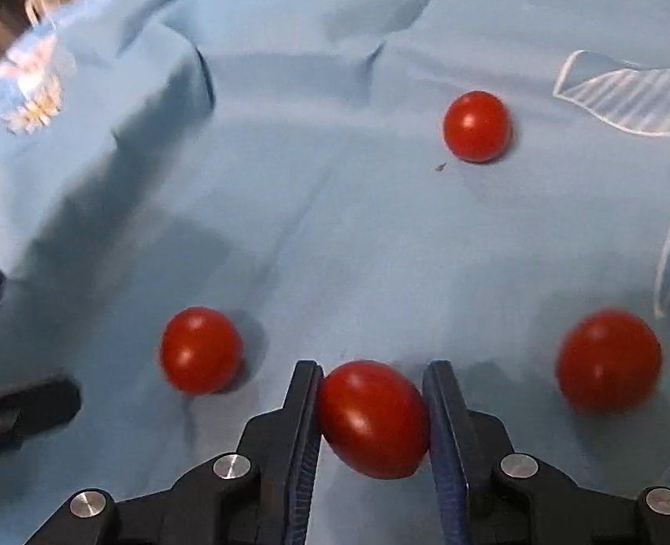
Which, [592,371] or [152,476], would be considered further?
[152,476]

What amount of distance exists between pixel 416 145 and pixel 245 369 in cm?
11.9

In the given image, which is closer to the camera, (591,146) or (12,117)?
(591,146)

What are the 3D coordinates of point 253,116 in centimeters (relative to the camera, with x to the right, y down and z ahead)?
(-4.3, -8.0, 24.1)

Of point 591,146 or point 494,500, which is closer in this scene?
point 494,500

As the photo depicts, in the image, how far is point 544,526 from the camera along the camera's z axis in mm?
60

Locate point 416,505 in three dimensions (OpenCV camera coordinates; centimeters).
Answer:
(2.2, 6.8, 12.8)

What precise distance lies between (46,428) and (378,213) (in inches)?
5.62

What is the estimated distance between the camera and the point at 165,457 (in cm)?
15.3

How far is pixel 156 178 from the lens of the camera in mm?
229

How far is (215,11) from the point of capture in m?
0.318

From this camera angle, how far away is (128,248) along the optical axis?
0.211m

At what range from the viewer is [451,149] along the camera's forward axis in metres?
0.190

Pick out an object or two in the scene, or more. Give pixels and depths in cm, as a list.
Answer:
- oval tomato (372, 419): 10.2 cm
- cloth (297, 150): 22.1 cm

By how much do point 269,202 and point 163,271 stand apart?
0.055m

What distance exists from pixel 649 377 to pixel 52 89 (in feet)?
1.351

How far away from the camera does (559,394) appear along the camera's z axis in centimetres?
13.5

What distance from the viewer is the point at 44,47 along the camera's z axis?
0.376 metres
